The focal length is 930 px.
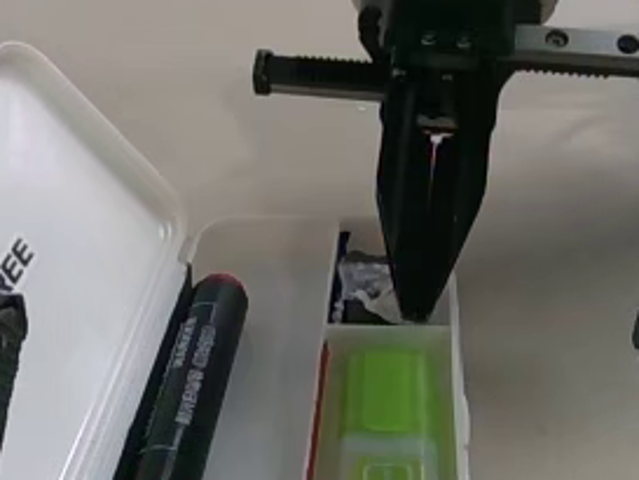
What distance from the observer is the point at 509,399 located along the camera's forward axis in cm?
25.0

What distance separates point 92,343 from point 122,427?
2.8 centimetres

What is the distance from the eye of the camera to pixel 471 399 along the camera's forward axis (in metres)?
0.25

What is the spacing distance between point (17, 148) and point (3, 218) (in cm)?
2.7

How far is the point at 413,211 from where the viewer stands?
261mm

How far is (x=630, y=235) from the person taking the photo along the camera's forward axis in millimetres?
315

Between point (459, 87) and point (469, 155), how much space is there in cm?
1.9

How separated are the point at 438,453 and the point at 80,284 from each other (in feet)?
0.36

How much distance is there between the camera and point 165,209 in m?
0.30

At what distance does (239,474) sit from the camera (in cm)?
23.1

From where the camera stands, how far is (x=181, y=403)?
0.23 m

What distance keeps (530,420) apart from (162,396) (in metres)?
0.10

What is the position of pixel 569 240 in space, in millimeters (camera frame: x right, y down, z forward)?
(84, 0, 313)

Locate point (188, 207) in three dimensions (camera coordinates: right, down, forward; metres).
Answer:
(-0.049, -0.012, 0.340)

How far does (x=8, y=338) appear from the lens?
9.5 cm

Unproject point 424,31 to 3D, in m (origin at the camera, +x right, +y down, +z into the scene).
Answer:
(0.027, -0.054, 0.242)

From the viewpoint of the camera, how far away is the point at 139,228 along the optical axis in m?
0.29
